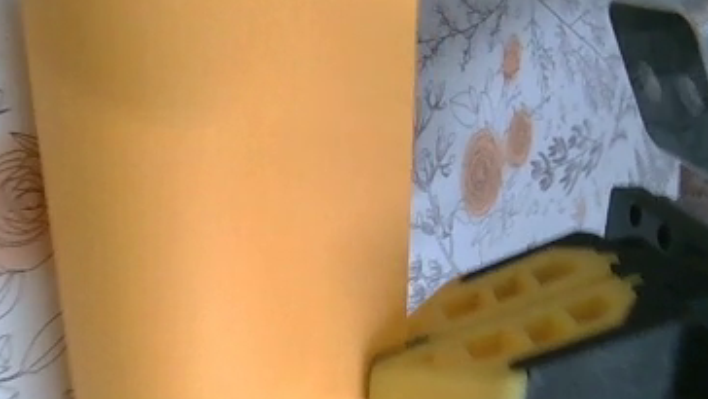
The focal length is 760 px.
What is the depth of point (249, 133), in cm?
14.5
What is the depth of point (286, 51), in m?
0.144
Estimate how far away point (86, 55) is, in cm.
13.7
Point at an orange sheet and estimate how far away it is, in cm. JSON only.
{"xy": [224, 108], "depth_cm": 14.1}
